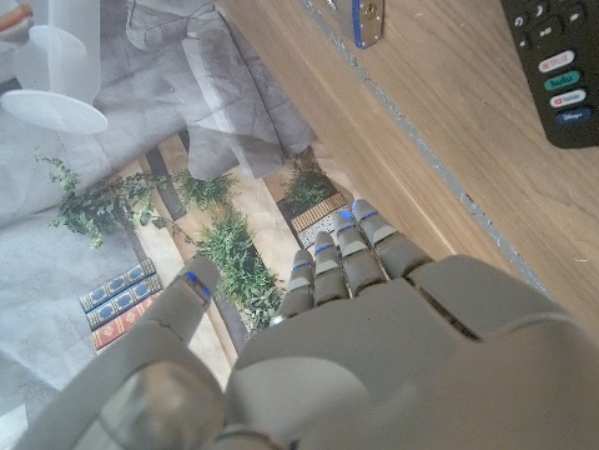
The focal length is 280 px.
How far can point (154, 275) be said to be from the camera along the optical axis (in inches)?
21.57

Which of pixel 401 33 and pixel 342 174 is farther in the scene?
pixel 342 174

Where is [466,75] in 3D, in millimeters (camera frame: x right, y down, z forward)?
(132, -108, 212)

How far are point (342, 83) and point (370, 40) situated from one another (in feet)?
0.424

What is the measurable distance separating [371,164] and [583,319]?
12.16 inches

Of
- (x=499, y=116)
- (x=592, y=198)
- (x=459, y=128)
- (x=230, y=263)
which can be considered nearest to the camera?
(x=592, y=198)

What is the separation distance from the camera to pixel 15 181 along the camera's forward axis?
2.110ft

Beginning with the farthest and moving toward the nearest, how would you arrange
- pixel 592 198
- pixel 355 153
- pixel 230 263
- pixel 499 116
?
1. pixel 230 263
2. pixel 355 153
3. pixel 499 116
4. pixel 592 198

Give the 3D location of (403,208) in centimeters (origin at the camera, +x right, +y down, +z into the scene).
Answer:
(16.8, -2.4, 43.4)

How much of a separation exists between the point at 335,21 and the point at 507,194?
255 millimetres

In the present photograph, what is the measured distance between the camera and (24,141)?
0.650 m

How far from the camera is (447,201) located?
323 millimetres

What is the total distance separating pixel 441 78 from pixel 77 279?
0.662 metres

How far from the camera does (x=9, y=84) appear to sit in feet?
2.212

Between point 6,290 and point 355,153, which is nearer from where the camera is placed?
point 355,153

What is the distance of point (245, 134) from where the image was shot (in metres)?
0.640

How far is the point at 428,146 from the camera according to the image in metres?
0.297

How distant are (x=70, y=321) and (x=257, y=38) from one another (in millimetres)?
617

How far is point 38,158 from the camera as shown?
2.124 feet

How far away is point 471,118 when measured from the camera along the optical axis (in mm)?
229

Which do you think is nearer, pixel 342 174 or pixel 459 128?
pixel 459 128

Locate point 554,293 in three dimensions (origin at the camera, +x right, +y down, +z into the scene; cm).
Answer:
(24.5, 6.0, 24.8)

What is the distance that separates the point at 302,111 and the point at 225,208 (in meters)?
0.250
